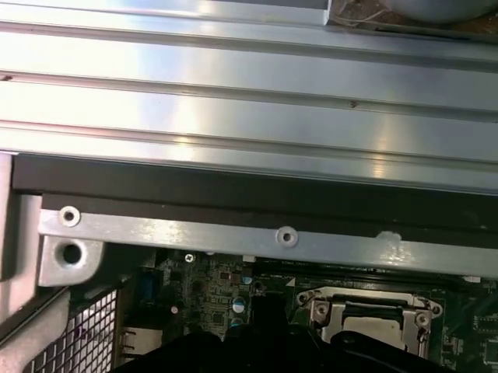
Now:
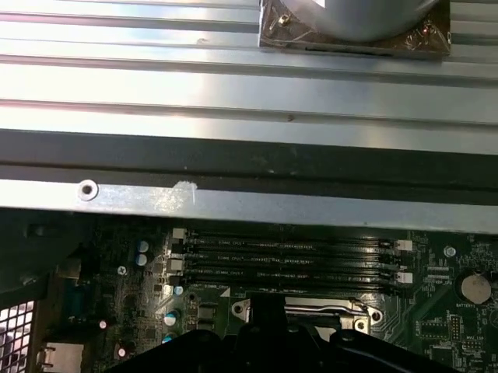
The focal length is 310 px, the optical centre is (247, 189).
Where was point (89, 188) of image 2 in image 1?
[289, 235]
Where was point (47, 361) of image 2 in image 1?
[128, 344]
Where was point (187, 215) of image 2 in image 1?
[390, 266]
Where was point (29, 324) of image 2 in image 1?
[113, 311]
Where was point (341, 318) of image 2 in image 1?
[404, 311]
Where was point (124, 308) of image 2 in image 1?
[191, 293]
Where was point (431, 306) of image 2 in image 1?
[490, 303]
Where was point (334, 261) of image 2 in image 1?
hidden
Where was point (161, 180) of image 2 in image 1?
[362, 230]
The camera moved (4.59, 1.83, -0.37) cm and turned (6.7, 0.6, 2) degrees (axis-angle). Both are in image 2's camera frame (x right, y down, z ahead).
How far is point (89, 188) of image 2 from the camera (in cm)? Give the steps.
In image 1: (289, 235)
Lens distortion: small
With the camera's turn undone = (289, 235) rotated by (-6.7, -0.6, -2) degrees = (289, 271)
Disparity in x = 289 - 89 = 200 px
Pixels from centre = 289 - 247 = 42 px
Depth = (focal length * move right - pixels from centre * move ahead) / disparity = (310 * 4.59 - 42 * (-0.37)) / 200 = (1422.9 - (-15.54)) / 200 = 1438.44 / 200 = 7.2 cm
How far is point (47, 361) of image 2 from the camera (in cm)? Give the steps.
In image 1: (128, 344)
Lens distortion: small
With the camera's turn undone = (128, 344) rotated by (-6.7, -0.6, -2) degrees = (122, 398)
Disparity in x = 122 - 47 = 75 px
Pixels from centre = 122 - 247 = -125 px
Depth = (focal length * move right - pixels from centre * move ahead) / disparity = (310 * 4.59 - (-125) * (-0.37)) / 75 = (1422.9 - 46.25) / 75 = 1376.65 / 75 = 18.4 cm
